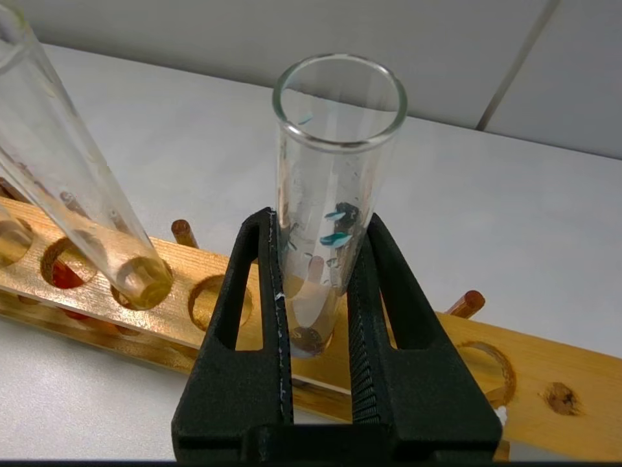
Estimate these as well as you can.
[request] Let me check the distance from the surface at (575, 336) to the surface at (525, 424). I need it in millimeters. A rough figure will do. Return JSON.
[reply] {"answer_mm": 134}
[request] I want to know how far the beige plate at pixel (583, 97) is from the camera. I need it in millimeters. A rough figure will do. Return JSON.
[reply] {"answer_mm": null}
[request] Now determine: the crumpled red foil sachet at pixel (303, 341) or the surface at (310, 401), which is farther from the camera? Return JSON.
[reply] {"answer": null}
[request] Is the distance from the camera to the surface at (2, 272) greater than the distance to the surface at (573, 257)? Return JSON.
[reply] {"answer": false}
[request] Find a wooden rack and give the pixel. Return JSON.
[reply] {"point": [539, 382]}
